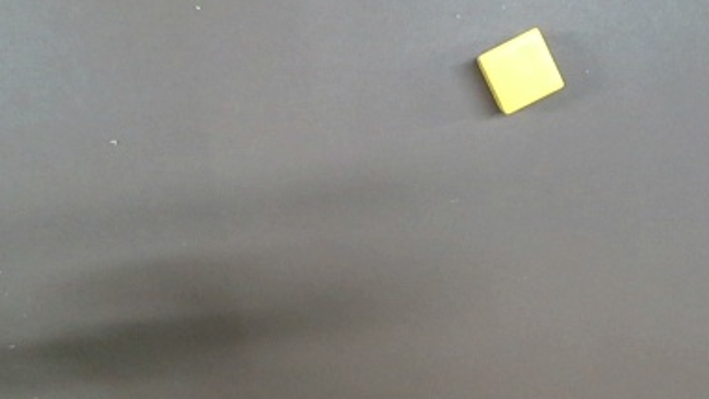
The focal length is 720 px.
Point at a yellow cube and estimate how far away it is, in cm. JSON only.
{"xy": [520, 73], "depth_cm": 55.3}
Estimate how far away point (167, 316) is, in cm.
64.0
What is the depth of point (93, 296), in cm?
64.0
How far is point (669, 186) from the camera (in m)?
0.601
